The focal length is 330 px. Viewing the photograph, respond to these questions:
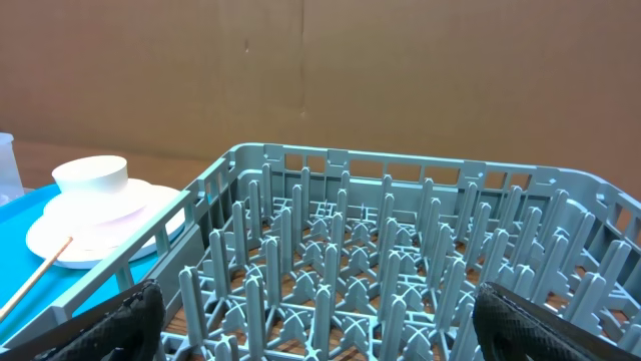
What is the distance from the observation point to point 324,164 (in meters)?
0.469

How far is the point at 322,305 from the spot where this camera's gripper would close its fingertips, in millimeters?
154

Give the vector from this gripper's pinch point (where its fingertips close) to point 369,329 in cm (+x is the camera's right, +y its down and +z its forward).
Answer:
(4.5, 9.7, 19.1)

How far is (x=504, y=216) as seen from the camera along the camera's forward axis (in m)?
0.422

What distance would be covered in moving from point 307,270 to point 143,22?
0.542 m

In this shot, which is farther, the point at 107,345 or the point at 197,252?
the point at 197,252

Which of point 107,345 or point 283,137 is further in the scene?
point 283,137

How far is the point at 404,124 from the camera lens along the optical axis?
566mm

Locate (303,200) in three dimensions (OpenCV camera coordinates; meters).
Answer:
(-0.018, 0.027, 0.424)

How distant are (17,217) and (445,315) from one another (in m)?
0.570

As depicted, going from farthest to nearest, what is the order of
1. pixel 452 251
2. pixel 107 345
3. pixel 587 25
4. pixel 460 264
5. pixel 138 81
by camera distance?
pixel 138 81 > pixel 587 25 > pixel 452 251 > pixel 460 264 > pixel 107 345

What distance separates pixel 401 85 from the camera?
1.775 ft

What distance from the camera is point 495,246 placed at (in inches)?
12.49

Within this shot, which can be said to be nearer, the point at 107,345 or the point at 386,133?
the point at 107,345

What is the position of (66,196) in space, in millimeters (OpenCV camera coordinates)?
(-293, 20, 376)

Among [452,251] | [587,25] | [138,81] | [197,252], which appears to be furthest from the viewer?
[138,81]

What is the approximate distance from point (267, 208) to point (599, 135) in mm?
531

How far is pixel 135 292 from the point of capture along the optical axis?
0.271 ft

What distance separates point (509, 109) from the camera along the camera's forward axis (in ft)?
1.711

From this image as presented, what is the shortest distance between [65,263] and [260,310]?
0.252 metres

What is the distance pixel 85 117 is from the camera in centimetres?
70.5

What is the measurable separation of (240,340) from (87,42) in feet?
2.167

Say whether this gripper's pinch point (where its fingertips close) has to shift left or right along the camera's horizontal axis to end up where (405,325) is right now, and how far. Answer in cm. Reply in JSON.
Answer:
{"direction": "right", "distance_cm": 8.1}

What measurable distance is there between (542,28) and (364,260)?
0.429 metres

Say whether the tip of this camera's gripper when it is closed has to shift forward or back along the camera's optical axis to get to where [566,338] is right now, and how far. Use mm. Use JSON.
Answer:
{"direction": "back", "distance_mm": 33}

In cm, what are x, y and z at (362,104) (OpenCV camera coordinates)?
(7.7, -13.0, 56.7)

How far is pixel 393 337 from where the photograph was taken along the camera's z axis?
0.836 feet
